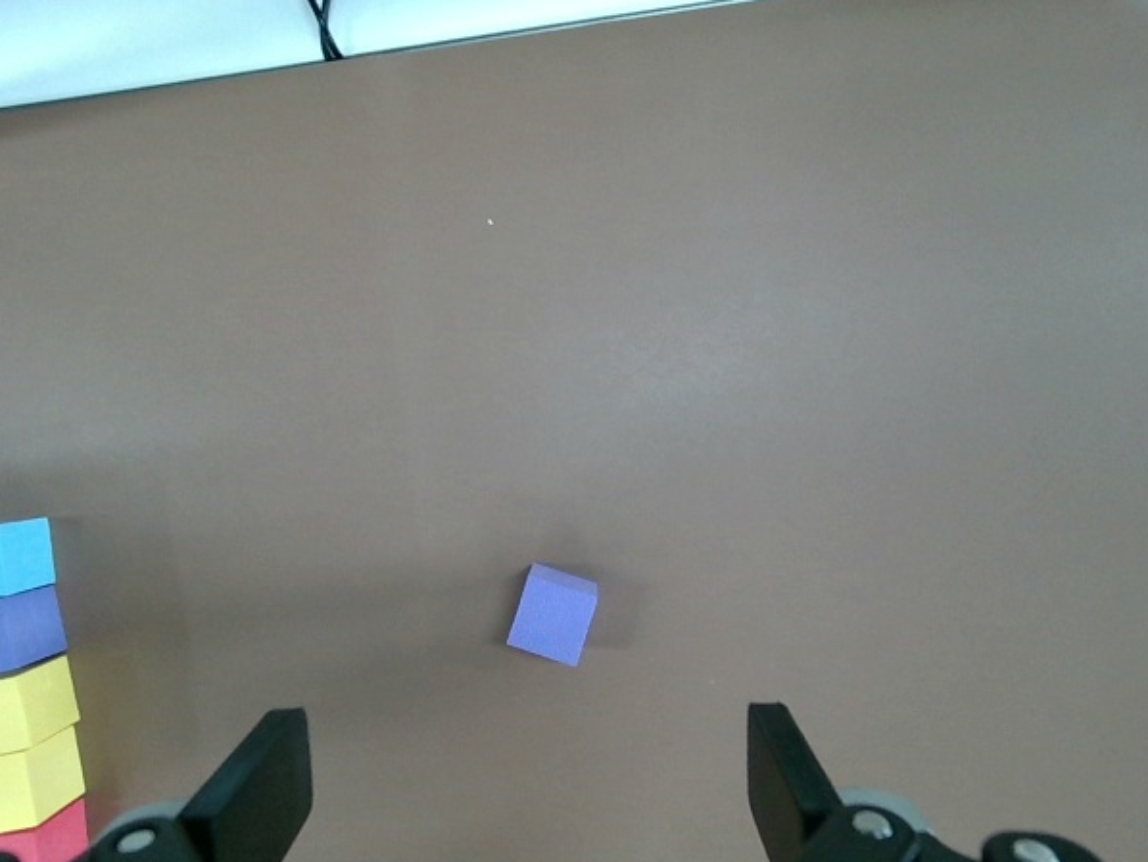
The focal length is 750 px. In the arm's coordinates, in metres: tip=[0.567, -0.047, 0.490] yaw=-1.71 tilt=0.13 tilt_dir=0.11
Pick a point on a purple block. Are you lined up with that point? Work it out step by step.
Purple block: pixel (559, 599)
Going straight down, the gripper lands at: (579, 519)
Offset right in the image ≈ -0.016 m
Offset up in the image ≈ -0.060 m
Image right, in the arm's axes = (cos(yaw), sin(yaw)) = (cos(-1.71), sin(-1.71)) = (-0.139, -0.990)
Image up, in the arm's axes = (-sin(yaw), cos(yaw)) = (0.990, -0.139)
Move = offset right × image right + offset up × image up = -0.016 × (-0.139, -0.990) + (-0.060) × (0.990, -0.139) = (-0.057, 0.024) m
Target = tip + move = (0.567, -0.047) + (-0.057, 0.024) = (0.510, -0.023) m
Length of the move = √((-0.057)² + 0.024²) = 0.062 m
Lined up (within 0.02 m)? 0.062 ≥ 0.02, so no
